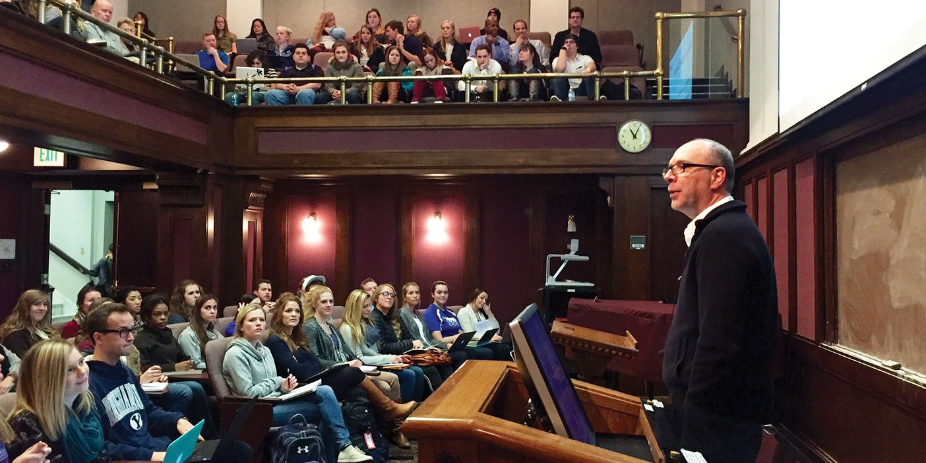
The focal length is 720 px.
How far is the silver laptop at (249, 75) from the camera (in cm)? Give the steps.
Endpoints: (235, 76), (264, 76)
True span ≈ 30.2 cm
Apparent span = 264 − 235 = 29 px
Depth = focal length × true span ÷ apparent span = 720 × 30.2 ÷ 29 = 749.8 cm
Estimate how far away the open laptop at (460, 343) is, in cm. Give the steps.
Endpoints: (448, 351), (475, 331)
True span ≈ 27.8 cm
Apparent span = √((475 − 448)² + (351 − 331)²) = 34 px
Depth = focal length × true span ÷ apparent span = 720 × 27.8 ÷ 34 = 588.7 cm
